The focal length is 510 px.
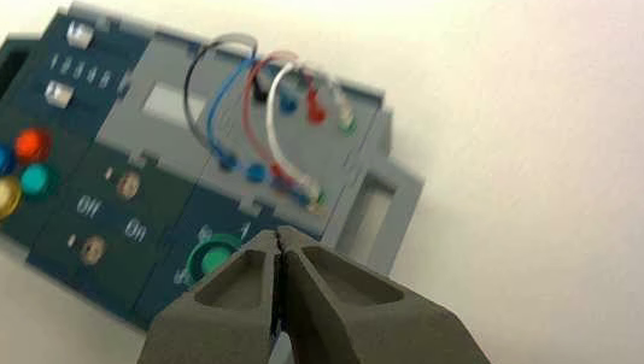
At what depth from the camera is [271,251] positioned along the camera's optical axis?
0.12m

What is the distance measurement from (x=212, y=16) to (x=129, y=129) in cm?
18.7

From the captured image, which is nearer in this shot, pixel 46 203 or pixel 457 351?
pixel 457 351

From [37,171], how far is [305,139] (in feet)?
0.70

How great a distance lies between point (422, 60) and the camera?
0.47m

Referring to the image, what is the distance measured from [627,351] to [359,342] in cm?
37.2

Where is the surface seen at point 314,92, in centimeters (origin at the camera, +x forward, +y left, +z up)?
(37.7, 0.7, 6.6)

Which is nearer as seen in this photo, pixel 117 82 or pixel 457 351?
pixel 457 351

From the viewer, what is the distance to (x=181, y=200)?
368 mm

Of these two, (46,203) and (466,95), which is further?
(466,95)

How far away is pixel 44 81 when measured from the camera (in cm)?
41.9

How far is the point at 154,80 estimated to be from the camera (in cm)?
40.6

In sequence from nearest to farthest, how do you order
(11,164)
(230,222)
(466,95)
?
(230,222) → (11,164) → (466,95)

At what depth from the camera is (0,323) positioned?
0.44 m

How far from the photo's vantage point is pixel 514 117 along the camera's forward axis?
445mm

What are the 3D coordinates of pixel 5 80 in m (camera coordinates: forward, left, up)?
(0.434, 0.293, 0.094)

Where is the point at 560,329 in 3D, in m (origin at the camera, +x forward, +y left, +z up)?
(0.390, -0.163, -0.102)

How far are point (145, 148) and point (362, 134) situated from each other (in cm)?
16.6

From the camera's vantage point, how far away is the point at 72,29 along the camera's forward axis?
0.42m

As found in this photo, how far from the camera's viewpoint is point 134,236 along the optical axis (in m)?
0.36

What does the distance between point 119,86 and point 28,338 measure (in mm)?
239

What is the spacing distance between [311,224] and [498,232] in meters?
0.16

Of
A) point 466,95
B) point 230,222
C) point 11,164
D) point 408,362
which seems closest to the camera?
point 408,362
